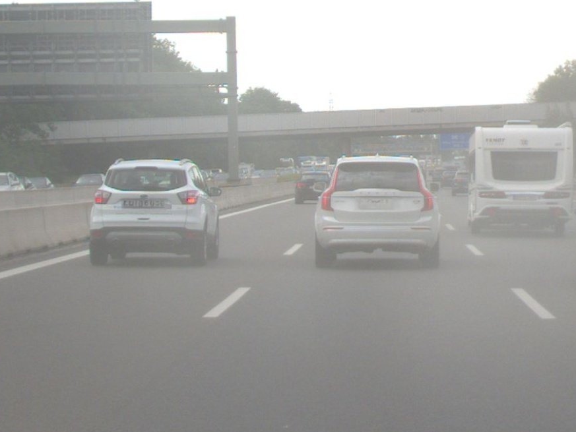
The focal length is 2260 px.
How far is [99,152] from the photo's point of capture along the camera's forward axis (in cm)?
3382

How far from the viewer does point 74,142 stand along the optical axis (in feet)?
110

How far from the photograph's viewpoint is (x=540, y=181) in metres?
50.7

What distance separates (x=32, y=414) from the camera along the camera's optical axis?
14091 millimetres

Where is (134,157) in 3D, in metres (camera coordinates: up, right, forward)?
(0.87, -2.28, 33.89)

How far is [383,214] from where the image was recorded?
1305 inches

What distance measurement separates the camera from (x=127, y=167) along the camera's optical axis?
3399cm

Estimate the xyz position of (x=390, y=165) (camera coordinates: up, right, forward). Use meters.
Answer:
(0.75, 1.50, 33.22)

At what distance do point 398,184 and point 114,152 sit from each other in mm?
4291

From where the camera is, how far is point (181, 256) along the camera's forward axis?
34017 millimetres

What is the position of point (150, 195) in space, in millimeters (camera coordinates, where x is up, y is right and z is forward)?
(301, -2037, 33731)

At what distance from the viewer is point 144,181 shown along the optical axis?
33.7 metres

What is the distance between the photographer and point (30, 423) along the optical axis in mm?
13587
